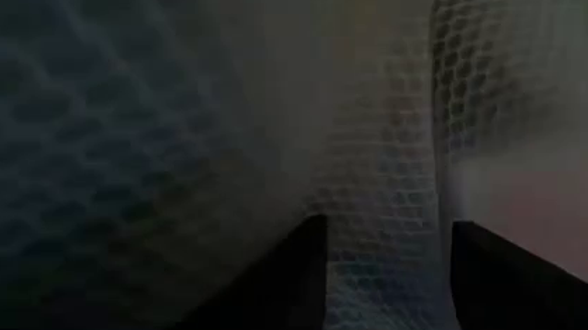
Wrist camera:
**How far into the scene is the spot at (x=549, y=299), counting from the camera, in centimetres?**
6.2

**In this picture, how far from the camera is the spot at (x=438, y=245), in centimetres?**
12.3

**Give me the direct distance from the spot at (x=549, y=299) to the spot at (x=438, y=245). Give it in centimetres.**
6.2

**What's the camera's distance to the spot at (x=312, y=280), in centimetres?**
8.3

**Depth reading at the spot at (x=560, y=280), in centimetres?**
6.7

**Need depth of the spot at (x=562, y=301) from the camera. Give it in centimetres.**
6.1

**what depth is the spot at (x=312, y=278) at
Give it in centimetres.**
8.3

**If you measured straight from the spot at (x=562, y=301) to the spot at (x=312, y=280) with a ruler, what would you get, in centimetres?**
4.1

